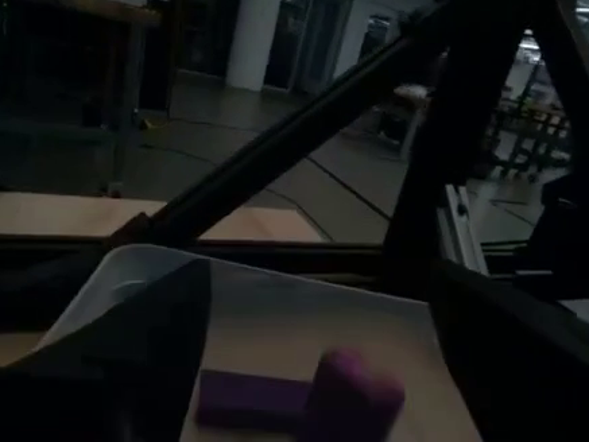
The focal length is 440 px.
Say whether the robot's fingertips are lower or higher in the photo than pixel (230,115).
Lower.
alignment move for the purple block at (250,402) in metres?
0.02 m left / 0.09 m down.
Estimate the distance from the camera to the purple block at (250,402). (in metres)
0.19 m.
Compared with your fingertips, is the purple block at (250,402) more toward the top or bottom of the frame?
Bottom.
